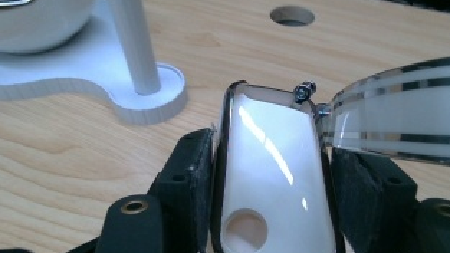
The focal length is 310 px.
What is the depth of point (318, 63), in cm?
28.9
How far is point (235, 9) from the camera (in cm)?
35.7
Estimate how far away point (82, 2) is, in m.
0.254
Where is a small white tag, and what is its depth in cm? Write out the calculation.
Location: (273, 189)
Edge pixels: (214, 178), (328, 178)
Size in the image = 328 − 214 = 114 px
Physical size ≈ 3.5 cm
Distance from the camera = focal length × physical size / size in the image = 310 × 3.5 / 114 = 9.5 cm
